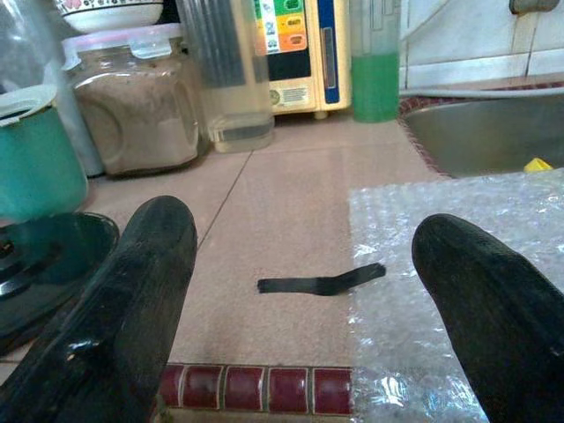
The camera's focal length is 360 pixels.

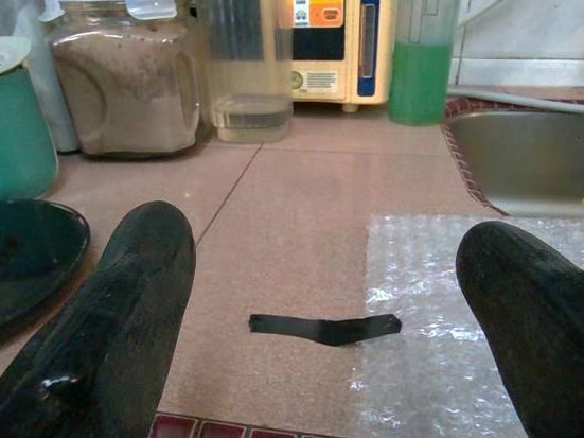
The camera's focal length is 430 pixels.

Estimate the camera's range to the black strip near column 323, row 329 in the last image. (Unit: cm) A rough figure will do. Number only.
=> 21
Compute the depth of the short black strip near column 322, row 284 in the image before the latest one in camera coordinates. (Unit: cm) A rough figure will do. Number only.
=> 21
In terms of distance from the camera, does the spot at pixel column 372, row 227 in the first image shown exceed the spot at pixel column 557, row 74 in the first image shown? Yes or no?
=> no
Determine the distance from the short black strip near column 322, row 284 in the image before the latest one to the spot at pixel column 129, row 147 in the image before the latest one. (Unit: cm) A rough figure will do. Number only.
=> 29
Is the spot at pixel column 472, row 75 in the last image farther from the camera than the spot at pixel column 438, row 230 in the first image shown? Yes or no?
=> yes
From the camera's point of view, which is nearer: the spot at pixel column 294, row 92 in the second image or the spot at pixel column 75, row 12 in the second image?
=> spot at pixel column 75, row 12 in the second image
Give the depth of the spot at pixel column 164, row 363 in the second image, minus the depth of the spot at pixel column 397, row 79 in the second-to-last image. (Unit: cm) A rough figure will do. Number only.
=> -39
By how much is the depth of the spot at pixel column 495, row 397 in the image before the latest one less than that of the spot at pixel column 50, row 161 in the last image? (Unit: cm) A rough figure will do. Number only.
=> 29
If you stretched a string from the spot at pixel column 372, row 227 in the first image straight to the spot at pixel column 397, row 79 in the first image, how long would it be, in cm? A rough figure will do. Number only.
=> 32
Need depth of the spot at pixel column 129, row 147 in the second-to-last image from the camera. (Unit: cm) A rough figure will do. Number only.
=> 40
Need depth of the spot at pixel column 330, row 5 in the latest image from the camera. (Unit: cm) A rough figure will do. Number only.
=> 43
